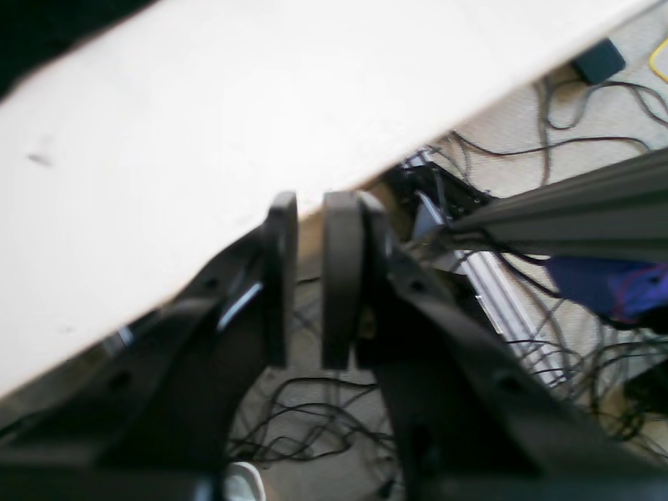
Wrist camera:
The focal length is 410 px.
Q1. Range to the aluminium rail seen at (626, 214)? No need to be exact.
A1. 11 inches

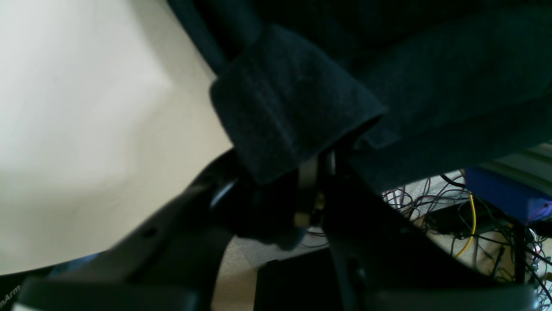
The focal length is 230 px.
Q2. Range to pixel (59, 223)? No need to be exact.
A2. 6 inches

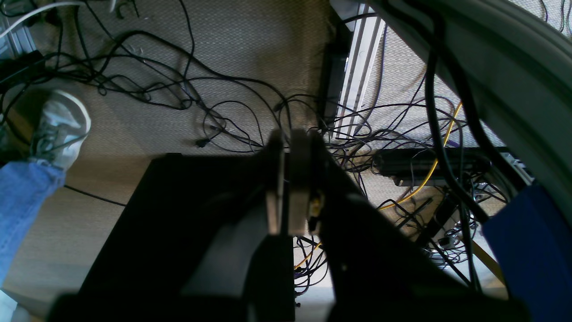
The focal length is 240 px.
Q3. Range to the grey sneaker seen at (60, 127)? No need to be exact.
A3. 27 inches

